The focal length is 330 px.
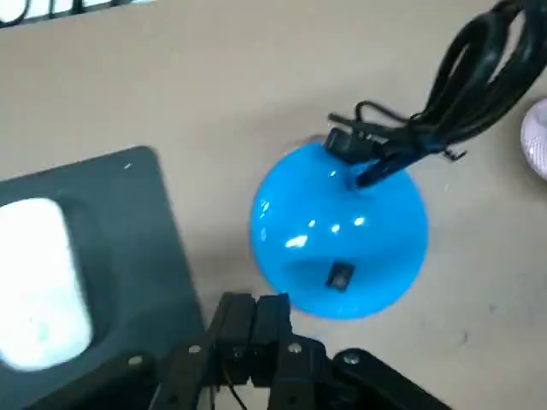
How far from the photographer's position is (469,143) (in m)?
0.280

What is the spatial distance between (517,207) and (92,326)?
0.346m

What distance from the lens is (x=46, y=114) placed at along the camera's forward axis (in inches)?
9.65

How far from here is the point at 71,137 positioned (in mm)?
245

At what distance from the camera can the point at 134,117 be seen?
25.2cm

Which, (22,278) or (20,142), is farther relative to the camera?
(20,142)

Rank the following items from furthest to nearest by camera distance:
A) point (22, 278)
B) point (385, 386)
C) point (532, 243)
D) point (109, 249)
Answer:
point (532, 243)
point (109, 249)
point (22, 278)
point (385, 386)

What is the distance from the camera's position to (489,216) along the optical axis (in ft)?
0.897

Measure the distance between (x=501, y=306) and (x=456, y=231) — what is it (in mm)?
69

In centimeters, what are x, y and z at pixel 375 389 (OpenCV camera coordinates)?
(2.6, 4.8, 8.6)

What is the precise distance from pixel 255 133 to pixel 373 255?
131 millimetres

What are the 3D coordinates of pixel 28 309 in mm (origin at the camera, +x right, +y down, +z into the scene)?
(-156, 64, 206)

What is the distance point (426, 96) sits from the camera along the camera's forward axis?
0.921 feet

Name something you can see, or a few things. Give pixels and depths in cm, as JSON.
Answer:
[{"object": "mouse", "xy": [34, 277], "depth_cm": 20.8}, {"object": "small dark switch", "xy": [341, 275], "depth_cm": 22.2}]

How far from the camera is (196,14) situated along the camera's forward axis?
0.268 meters

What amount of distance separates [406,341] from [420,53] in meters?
0.241

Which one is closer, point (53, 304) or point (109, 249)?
point (53, 304)

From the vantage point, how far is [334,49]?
0.909ft
